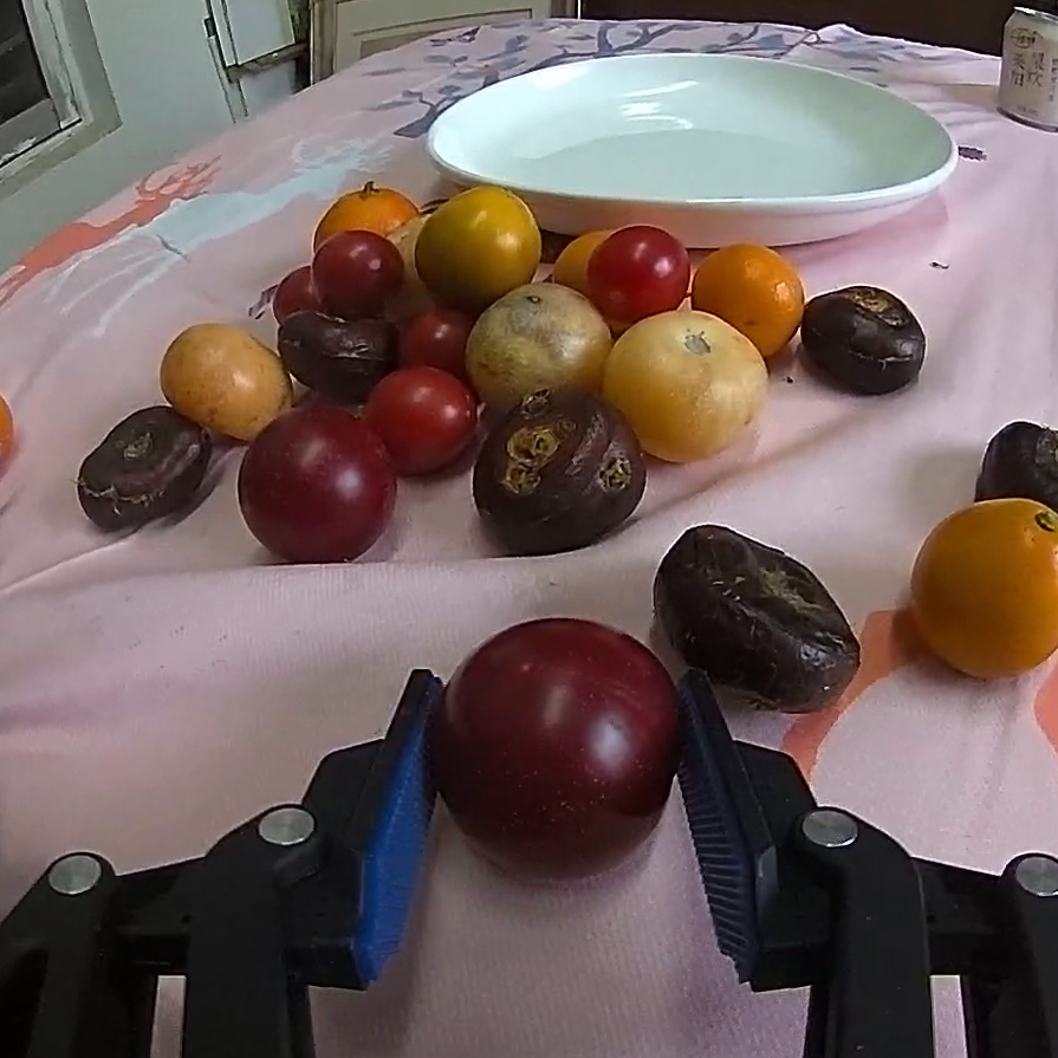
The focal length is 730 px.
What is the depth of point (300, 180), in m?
0.392
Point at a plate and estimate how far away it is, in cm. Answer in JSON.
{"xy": [705, 145], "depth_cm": 35.1}
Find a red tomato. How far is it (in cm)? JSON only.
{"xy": [422, 413], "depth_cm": 18.7}
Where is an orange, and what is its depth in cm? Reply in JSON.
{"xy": [1000, 573], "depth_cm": 12.1}
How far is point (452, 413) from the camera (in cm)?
18.8
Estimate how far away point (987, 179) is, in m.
0.324
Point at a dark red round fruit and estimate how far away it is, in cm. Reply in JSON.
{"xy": [553, 727], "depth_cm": 10.0}
